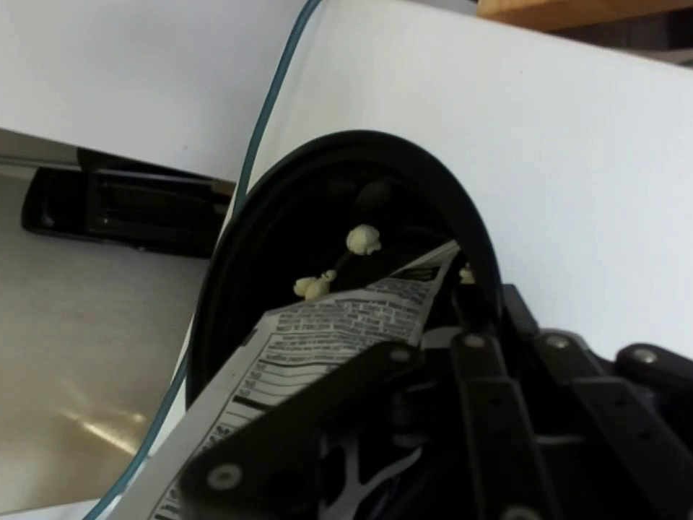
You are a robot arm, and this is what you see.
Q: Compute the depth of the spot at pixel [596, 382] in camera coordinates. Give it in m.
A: It's 0.100 metres away.
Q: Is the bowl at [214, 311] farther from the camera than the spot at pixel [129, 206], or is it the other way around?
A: The spot at pixel [129, 206] is further.
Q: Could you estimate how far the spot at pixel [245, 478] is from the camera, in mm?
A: The spot at pixel [245, 478] sits about 86 millimetres away.
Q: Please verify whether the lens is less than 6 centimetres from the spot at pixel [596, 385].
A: Nope.
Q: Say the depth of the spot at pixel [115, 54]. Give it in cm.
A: Maybe 94.7 centimetres.
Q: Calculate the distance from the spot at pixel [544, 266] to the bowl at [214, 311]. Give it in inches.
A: approx 6.0 inches
